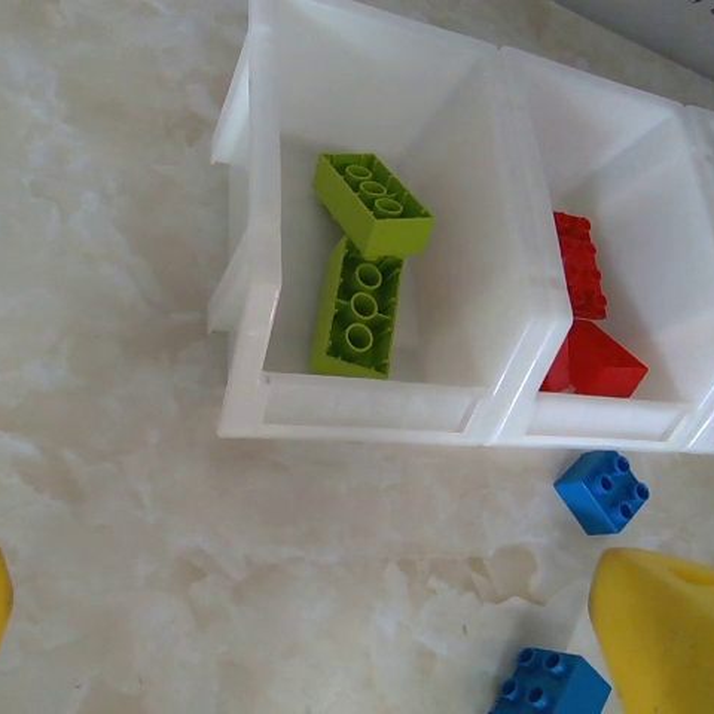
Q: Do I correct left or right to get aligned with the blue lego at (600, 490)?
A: right
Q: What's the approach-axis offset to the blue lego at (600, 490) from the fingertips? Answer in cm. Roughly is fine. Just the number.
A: 16
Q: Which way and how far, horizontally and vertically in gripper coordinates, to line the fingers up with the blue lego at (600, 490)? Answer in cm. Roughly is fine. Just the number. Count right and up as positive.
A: 15, -11
